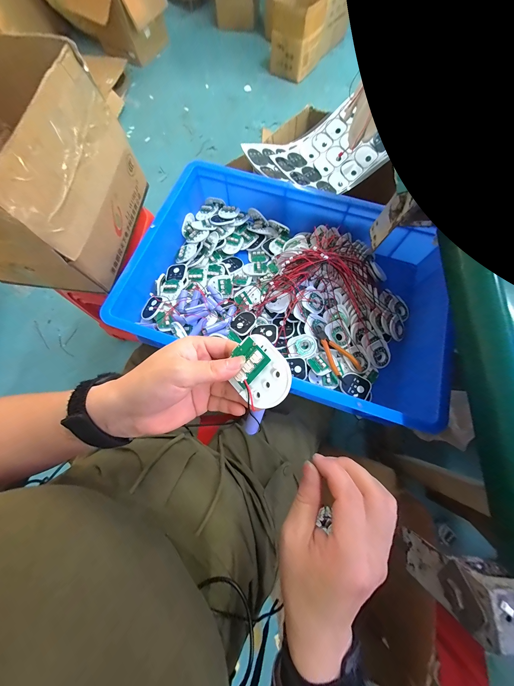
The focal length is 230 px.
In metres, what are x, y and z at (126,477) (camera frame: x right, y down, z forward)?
(-0.157, 0.161, 0.273)

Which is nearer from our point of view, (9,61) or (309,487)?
(309,487)

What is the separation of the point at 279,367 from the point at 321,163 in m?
0.678

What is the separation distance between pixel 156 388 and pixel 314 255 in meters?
0.391

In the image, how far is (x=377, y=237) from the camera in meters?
0.379

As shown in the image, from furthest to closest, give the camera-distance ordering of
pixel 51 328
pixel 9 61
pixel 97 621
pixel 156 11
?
pixel 156 11
pixel 51 328
pixel 9 61
pixel 97 621

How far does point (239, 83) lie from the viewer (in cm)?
146.5

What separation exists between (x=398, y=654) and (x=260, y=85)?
2552mm

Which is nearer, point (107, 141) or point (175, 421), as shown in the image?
point (175, 421)

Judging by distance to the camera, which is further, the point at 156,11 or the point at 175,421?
the point at 156,11

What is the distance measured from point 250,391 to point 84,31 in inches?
98.94

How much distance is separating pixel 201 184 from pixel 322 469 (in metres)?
0.621

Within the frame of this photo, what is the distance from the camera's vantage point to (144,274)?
45.6 centimetres

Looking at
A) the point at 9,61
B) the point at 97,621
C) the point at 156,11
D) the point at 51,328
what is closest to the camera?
the point at 97,621

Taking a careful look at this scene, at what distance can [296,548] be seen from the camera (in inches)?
6.06

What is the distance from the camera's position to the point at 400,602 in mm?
601

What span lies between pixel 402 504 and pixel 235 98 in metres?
2.223

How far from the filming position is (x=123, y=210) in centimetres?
51.8

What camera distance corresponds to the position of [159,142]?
4.552 feet

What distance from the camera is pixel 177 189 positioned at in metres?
0.486

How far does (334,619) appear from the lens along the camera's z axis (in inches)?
5.50

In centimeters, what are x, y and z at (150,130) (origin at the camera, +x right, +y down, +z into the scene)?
(-66.6, -133.6, 142.8)

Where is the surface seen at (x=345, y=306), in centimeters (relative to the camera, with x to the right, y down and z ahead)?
(18.8, -7.7, 48.1)
